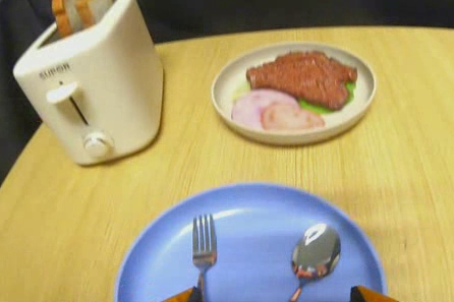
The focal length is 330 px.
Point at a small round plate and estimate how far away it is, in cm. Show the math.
Location: (230, 86)
Opposite edges: (212, 93), (374, 93)
Size in the image = 374 - 212 = 162 px
Actual size ≈ 20.2 cm
Depth = focal length * actual size / size in the image = 330 * 20.2 / 162 = 41.1 cm
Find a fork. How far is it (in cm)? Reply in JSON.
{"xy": [203, 224], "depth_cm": 27.8}
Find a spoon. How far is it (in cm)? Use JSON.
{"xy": [316, 254], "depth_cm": 23.7}
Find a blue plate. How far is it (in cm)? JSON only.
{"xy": [262, 210], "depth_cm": 28.5}
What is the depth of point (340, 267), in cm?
23.9
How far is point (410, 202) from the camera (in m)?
0.29
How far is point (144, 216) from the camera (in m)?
0.31
